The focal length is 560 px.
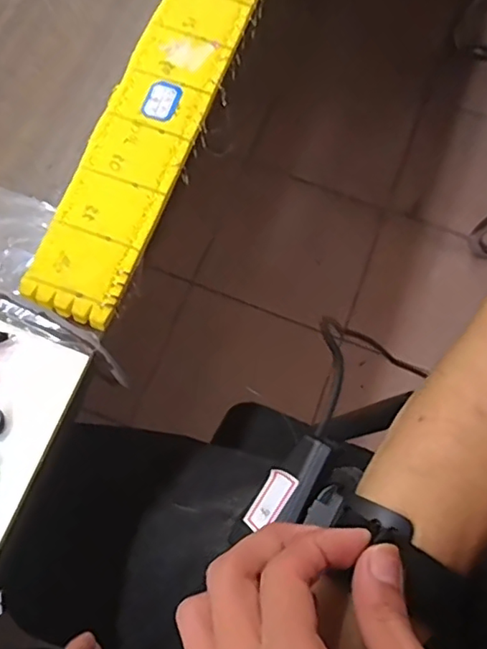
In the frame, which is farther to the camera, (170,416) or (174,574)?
(170,416)

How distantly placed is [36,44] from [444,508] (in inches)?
15.30

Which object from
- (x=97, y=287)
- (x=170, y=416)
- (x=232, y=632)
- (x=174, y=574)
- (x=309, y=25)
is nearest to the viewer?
(x=232, y=632)

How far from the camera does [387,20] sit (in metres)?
1.286

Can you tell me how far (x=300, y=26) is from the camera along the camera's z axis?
1218 mm

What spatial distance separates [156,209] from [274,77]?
941 millimetres

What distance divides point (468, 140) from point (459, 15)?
300 mm

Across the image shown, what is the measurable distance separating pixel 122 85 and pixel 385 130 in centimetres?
92.5

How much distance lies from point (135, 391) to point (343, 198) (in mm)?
556

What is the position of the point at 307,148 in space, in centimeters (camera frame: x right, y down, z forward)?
(12.1, -34.4, 117.0)

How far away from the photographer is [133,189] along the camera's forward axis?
0.349 m

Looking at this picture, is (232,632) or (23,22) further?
(23,22)

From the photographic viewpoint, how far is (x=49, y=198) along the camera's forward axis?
0.355 meters

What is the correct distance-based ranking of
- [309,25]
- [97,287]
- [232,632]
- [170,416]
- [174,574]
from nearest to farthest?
[232,632]
[97,287]
[174,574]
[170,416]
[309,25]

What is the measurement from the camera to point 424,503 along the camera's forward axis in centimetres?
22.7

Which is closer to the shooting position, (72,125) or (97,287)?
(97,287)

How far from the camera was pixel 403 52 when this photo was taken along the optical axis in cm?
126.7

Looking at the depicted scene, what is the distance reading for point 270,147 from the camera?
3.813ft

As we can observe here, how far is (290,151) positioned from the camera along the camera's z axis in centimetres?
116.4

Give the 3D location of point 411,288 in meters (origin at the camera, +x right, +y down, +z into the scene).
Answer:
(0.318, -0.065, 1.137)

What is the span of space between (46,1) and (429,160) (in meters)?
0.948

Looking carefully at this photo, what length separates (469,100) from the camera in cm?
126.4

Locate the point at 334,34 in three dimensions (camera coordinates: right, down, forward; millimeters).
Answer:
(179, -586, 1235)
